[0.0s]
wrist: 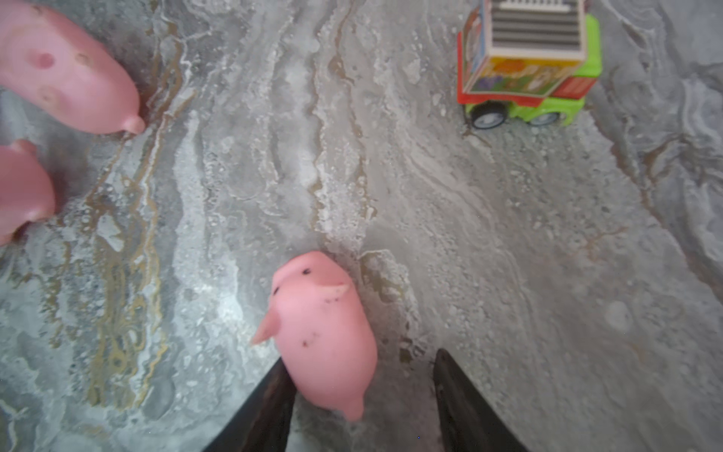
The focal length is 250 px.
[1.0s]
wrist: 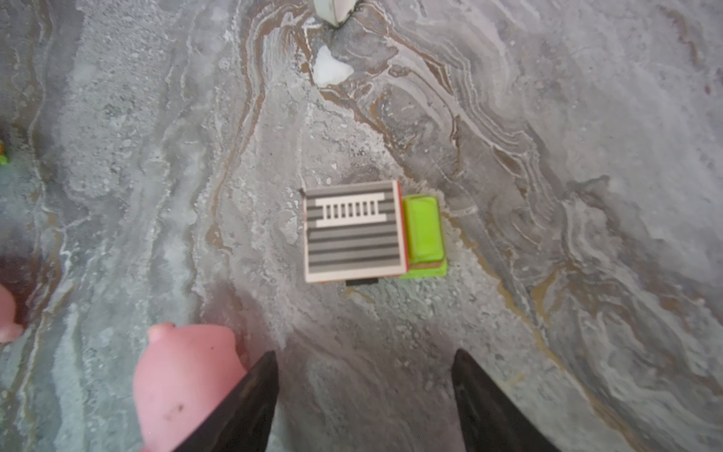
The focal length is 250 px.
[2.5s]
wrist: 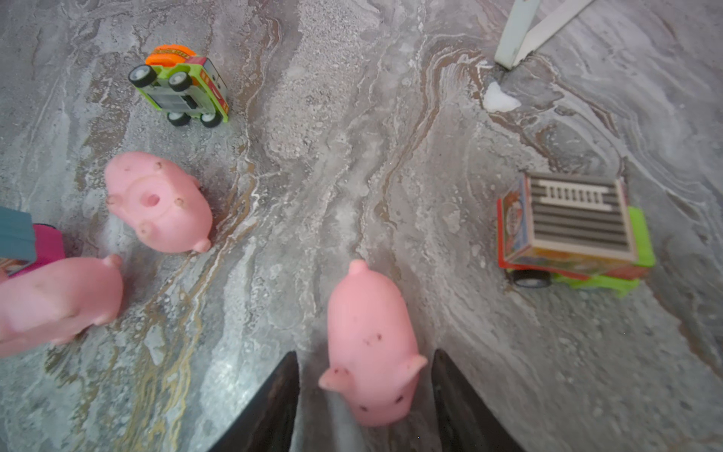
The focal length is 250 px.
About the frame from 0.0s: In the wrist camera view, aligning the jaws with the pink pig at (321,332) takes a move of 13 mm to the left and 26 mm up.
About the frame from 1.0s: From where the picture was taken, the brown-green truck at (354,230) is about 73 mm away.
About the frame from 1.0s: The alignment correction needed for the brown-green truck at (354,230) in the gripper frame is 3 mm to the left and 53 mm up.
